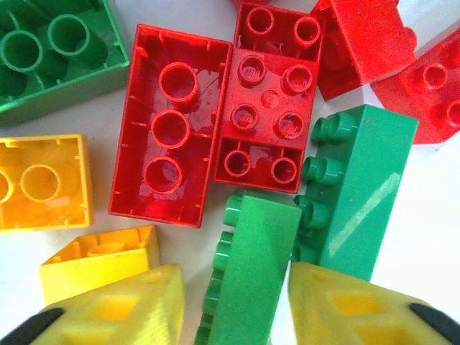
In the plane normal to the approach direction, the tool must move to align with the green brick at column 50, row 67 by six centimetres to the left and six centimetres up.
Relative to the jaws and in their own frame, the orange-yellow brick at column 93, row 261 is four centimetres to the left, one centimetre up and zero centimetres back.
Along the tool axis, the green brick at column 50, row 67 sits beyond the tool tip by three centimetres.
